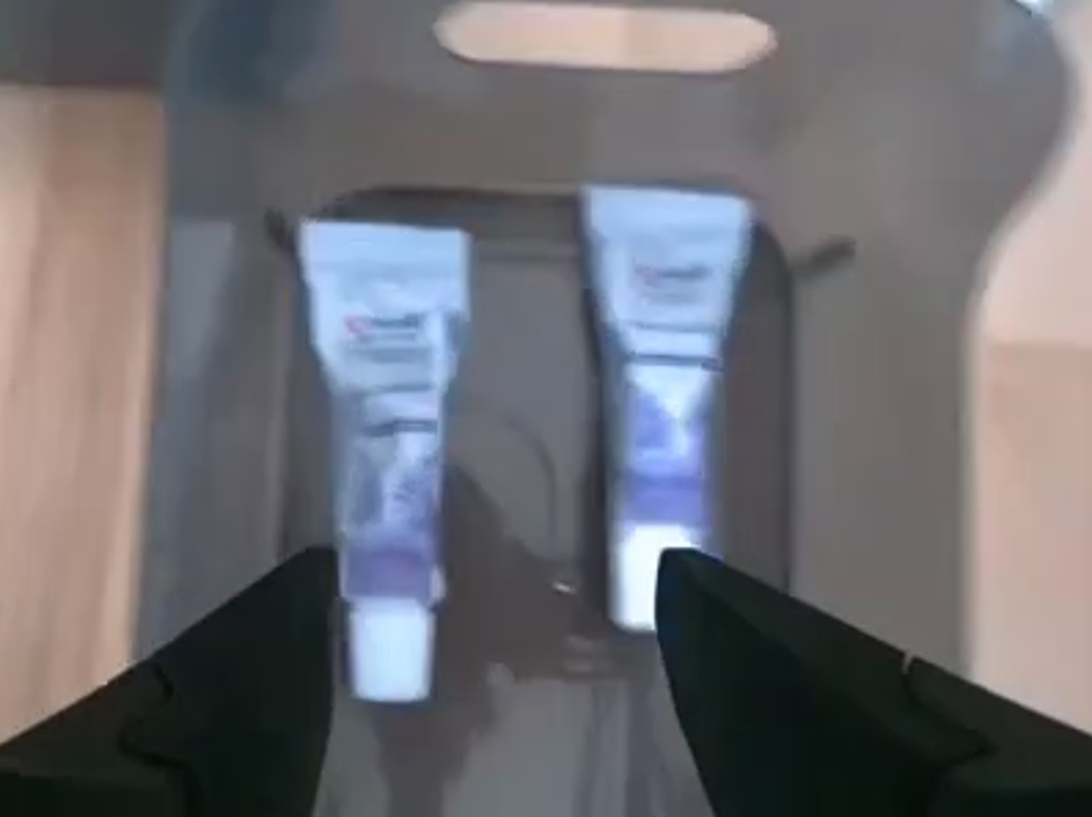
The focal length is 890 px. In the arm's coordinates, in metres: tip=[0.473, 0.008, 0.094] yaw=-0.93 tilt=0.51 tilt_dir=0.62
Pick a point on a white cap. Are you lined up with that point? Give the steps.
White cap: pixel (389, 623)
Spot straight below the gripper: (466, 593)
Error right in the picture ≈ -0.017 m
Error up in the picture ≈ -0.006 m
Picture right, in the arm's axes = (cos(yaw), sin(yaw)) = (cos(-0.93), sin(-0.93)) = (0.598, -0.802)
Picture up, in the arm's axes = (-sin(yaw), cos(yaw)) = (0.802, 0.598)
Move = error right × picture right + error up × picture up = -0.017 × (0.598, -0.802) + (-0.006) × (0.802, 0.598) = (-0.015, 0.010) m
Target = tip + move = (0.473, 0.008) + (-0.015, 0.010) = (0.458, 0.018) m
Length of the move = √((-0.015)² + 0.010²) = 0.018 m
Lined up (within 0.02 m)? 0.018 < 0.02, so yes
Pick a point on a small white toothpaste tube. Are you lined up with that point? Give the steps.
Small white toothpaste tube: pixel (389, 270)
Spot straight below the gripper: (466, 593)
Error right in the picture ≈ -0.016 m
Error up in the picture ≈ 0.068 m
Picture right, in the arm's axes = (cos(yaw), sin(yaw)) = (cos(-0.93), sin(-0.93)) = (0.598, -0.802)
Picture up, in the arm's axes = (-sin(yaw), cos(yaw)) = (0.802, 0.598)
Move = error right × picture right + error up × picture up = -0.016 × (0.598, -0.802) + 0.068 × (0.802, 0.598) = (0.045, 0.053) m
Target = tip + move = (0.473, 0.008) + (0.045, 0.053) = (0.518, 0.061) m
Length of the move = √(0.045² + 0.053²) = 0.070 m
Lined up (within 0.02 m)? 0.070 ≥ 0.02, so no
